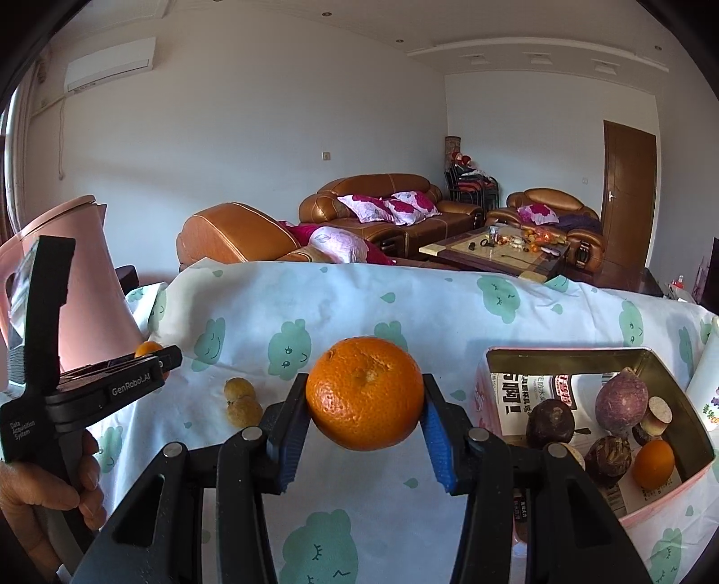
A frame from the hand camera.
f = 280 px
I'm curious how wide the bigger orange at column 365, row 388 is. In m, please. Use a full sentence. The width across the bigger orange at column 365, row 388 works out to 0.042 m.
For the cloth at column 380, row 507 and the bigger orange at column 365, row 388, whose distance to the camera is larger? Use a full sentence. Of the cloth at column 380, row 507 and the bigger orange at column 365, row 388, the more distant from the viewpoint is the cloth.
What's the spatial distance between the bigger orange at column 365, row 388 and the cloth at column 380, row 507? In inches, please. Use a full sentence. The direct distance between the bigger orange at column 365, row 388 and the cloth at column 380, row 507 works out to 4.0 in.
